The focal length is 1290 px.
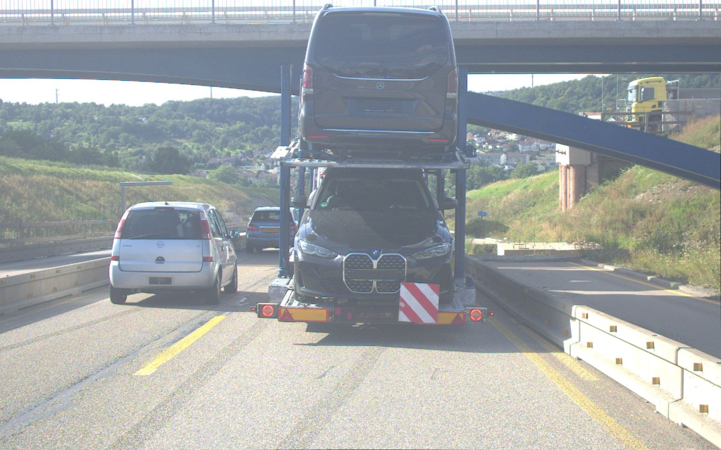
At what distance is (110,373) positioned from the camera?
11327 mm

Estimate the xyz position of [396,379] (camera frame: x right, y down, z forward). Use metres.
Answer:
(0.34, 1.39, 11.32)

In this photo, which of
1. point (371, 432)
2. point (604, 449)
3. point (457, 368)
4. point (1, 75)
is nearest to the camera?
point (604, 449)

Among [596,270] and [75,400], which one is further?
[596,270]

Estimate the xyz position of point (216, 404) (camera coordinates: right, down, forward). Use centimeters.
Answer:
(-109, 140, 985)

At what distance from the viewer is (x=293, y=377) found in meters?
11.5

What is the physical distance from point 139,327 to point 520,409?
745cm

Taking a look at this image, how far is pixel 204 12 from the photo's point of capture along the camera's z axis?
42.0 meters

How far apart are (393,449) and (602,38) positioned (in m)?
32.7

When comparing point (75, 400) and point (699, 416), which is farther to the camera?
point (75, 400)

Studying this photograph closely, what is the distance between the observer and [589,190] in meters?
72.8

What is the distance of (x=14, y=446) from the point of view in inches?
320

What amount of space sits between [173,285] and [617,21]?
933 inches

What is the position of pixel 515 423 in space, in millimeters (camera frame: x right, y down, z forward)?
(1110, 1430, 9112)

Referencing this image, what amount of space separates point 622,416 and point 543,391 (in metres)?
1.30

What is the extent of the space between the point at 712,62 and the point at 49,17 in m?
21.7

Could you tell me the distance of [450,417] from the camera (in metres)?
9.31

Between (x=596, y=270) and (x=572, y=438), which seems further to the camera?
(x=596, y=270)

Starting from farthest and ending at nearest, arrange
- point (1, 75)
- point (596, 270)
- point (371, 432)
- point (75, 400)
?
point (1, 75), point (596, 270), point (75, 400), point (371, 432)

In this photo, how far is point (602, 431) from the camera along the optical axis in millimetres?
8712

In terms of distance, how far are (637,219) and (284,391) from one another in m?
48.0

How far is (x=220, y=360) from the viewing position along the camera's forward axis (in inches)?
500

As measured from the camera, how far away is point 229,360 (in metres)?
12.7
